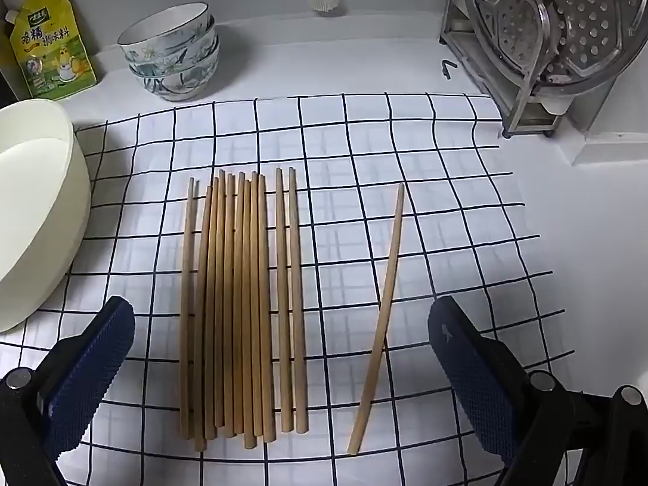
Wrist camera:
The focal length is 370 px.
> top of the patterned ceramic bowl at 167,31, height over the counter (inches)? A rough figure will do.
4
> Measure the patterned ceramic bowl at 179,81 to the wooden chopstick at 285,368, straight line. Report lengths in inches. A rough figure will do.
13
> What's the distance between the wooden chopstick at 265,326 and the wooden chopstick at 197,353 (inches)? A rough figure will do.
2
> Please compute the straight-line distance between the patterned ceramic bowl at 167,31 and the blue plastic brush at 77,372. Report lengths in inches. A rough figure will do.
14
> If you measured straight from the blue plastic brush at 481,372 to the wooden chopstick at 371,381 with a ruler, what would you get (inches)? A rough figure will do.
8
